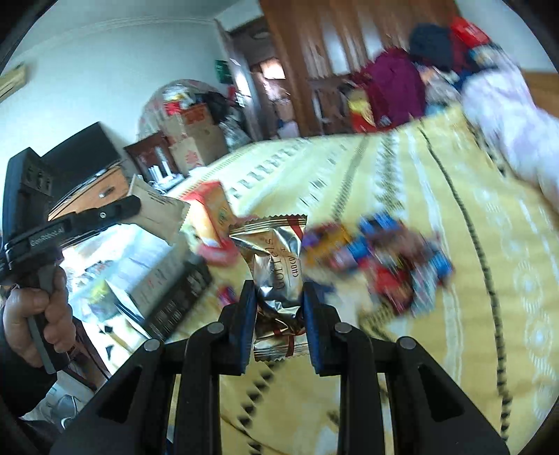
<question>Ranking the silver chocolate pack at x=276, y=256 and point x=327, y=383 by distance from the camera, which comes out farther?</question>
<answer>Point x=327, y=383.</answer>
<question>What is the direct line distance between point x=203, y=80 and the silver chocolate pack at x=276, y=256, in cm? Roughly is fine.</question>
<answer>289 centimeters.</answer>
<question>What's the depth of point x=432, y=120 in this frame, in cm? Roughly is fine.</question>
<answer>87 centimeters.</answer>
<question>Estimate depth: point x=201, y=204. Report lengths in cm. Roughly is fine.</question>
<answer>43 centimeters.</answer>
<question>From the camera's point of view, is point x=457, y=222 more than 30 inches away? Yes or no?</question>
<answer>No.</answer>
